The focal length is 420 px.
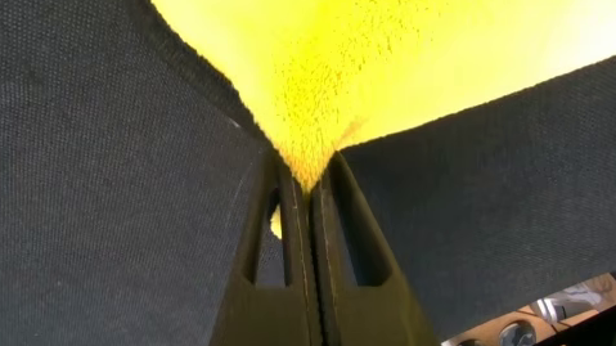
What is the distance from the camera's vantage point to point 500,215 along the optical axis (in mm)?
249

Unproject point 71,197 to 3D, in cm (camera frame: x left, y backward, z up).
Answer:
(12.0, -19.9, -1.2)

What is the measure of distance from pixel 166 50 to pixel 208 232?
0.326 feet

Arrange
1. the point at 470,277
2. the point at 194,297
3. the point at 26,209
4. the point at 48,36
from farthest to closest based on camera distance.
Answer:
the point at 470,277 → the point at 194,297 → the point at 26,209 → the point at 48,36

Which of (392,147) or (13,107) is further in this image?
(392,147)

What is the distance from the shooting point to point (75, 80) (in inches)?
6.71

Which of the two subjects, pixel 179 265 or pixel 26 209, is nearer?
pixel 26 209

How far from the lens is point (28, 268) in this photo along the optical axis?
216mm

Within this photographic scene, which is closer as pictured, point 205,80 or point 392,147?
point 205,80

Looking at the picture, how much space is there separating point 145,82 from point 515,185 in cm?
19.9

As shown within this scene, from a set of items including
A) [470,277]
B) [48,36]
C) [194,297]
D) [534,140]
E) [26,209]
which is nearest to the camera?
[48,36]

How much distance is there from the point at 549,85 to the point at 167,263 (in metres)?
0.216

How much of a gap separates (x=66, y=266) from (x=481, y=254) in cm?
24.4

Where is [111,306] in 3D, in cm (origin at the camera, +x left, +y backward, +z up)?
(12.0, -24.0, -8.1)

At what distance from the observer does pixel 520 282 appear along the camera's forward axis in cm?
28.1

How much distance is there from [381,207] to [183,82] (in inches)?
4.87

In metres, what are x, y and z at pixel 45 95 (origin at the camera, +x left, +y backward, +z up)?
(0.116, -0.172, 0.034)

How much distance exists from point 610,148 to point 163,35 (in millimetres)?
233

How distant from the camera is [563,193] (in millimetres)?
248

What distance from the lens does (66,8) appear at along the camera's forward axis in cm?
15.6

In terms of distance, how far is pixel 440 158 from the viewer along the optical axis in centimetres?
22.3

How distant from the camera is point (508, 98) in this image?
21.1 cm

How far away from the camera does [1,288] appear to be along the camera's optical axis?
22.1 centimetres
